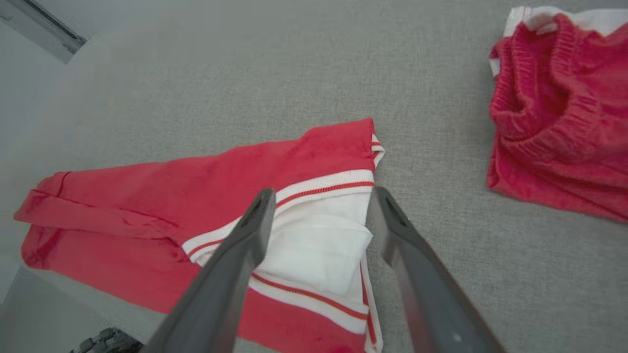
Need the closer of the bunched red cloth near (554, 123) and the red garment near (171, 196) to the camera. Reply in plain English.
That's the bunched red cloth.
How far is the point at (130, 43) from me, looking through this camera (cm)? Reply in plain English.
I'd estimate 43 cm.
What's the distance from my viewpoint to the point at (334, 323) (cm)? Reply in plain English.
Its depth is about 16 cm.
What distance separates the point at (326, 284) from the camera (cm)? Reply in plain English.
About 16 cm from the camera.
What's the depth of the point at (57, 115) in this frame (cm)? Reply in plain English.
I'd say 42 cm.
What's the length of the vector from the bunched red cloth near (554, 123) to the red garment near (171, 196) (cm)? Reply in plain English.
About 29 cm, straight-line.
What's the distance between the point at (334, 323) and the point at (260, 90) (cm)? Reply in plain English.
The distance is about 23 cm.
How much distance separates the camera from the point at (260, 90) (cm)? Reply in plain English.
26 cm, roughly.
